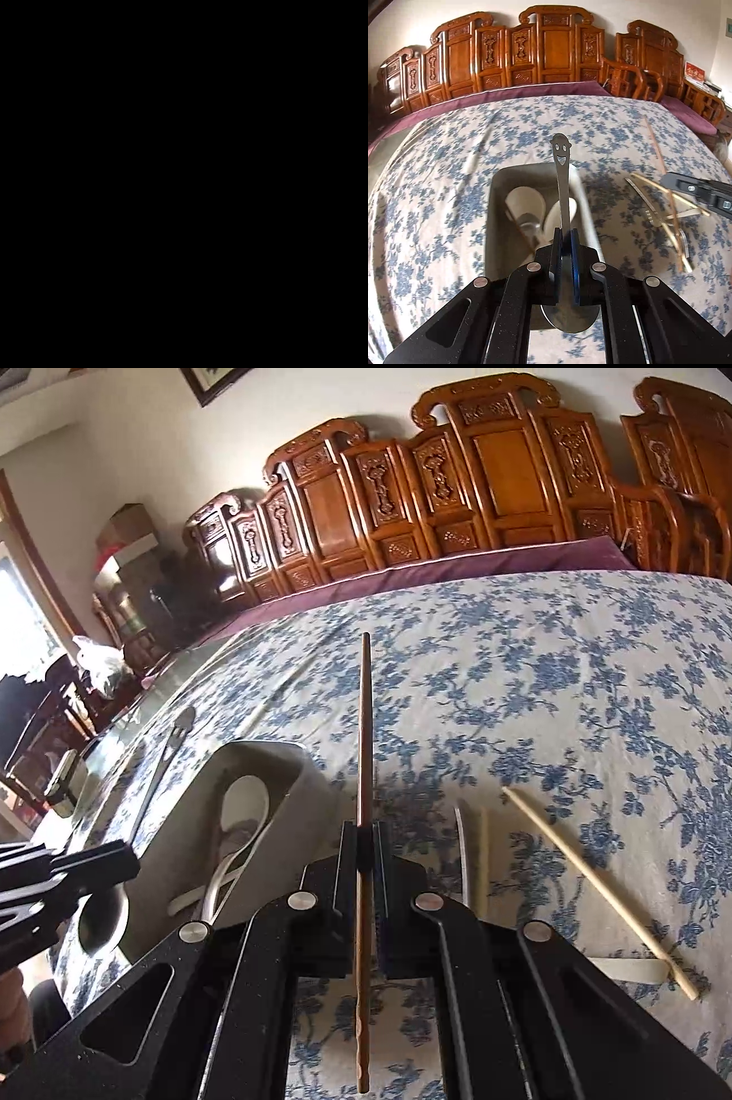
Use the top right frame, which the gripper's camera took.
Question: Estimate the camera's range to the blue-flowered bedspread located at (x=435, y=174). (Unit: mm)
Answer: 324mm.

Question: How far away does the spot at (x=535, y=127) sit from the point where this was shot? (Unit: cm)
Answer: 42.4cm.

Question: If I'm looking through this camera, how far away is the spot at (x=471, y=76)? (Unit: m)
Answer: 0.983m.

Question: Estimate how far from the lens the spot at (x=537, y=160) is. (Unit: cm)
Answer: 33.6cm.

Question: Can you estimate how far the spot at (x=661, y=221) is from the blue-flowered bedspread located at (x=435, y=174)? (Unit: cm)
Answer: 45.6cm.

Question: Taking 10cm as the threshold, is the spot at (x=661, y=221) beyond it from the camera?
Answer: Yes.

